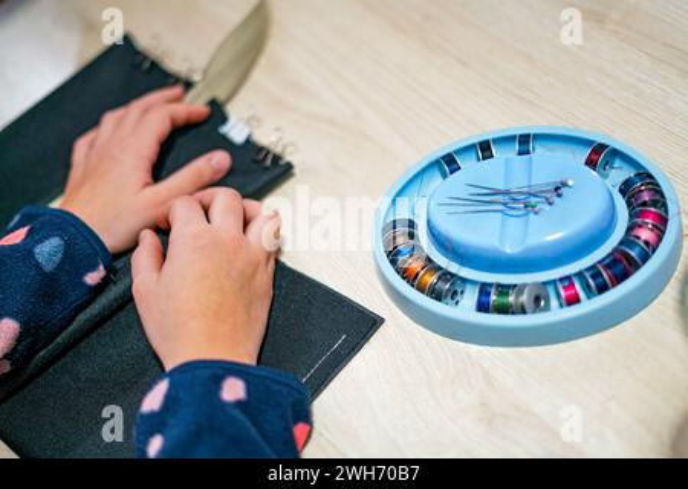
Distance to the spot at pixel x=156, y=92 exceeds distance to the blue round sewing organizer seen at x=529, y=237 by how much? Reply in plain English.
My estimate is 18.7 cm.
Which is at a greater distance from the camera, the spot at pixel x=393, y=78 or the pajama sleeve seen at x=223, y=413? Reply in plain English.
The spot at pixel x=393, y=78 is further away.
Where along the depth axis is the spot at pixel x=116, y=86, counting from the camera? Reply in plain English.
I'd estimate 87.8 cm.
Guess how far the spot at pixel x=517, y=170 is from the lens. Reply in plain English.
The camera is 70.5 cm from the spot at pixel x=517, y=170.
